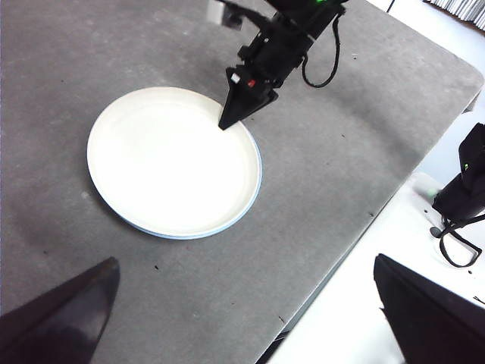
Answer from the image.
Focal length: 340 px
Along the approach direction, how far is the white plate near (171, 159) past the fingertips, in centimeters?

~35cm.

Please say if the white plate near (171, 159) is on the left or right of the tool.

Left.

